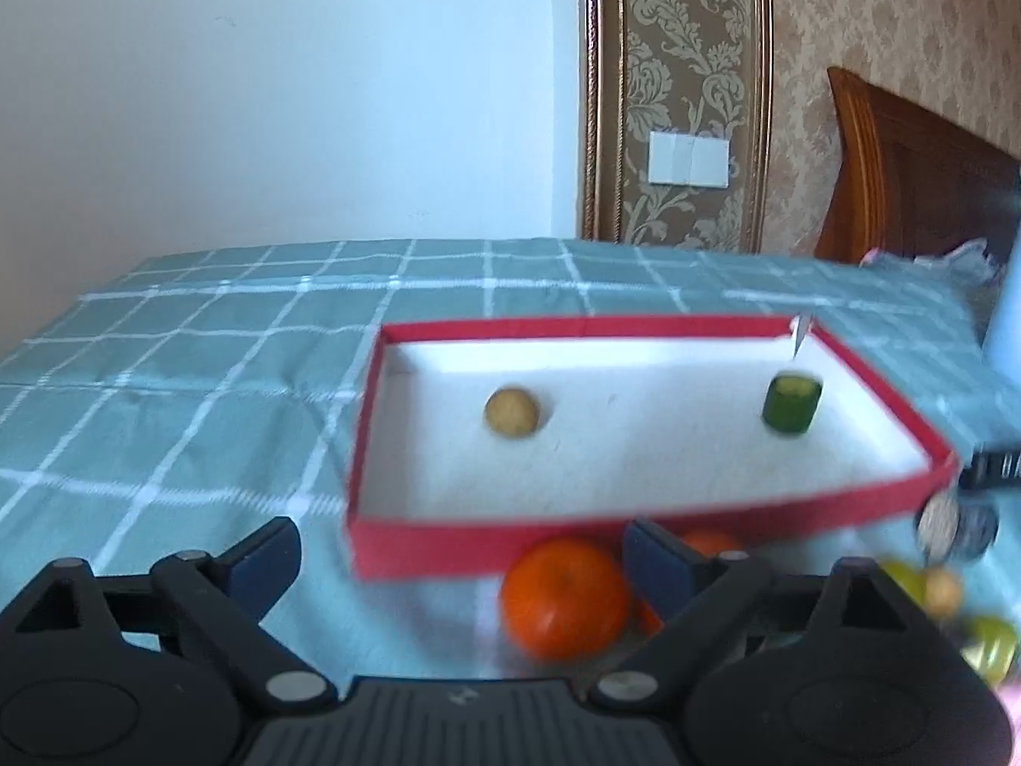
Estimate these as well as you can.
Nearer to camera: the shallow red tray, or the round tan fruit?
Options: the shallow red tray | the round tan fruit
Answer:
the shallow red tray
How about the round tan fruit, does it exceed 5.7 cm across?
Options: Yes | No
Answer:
No
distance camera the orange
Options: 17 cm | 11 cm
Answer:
17 cm
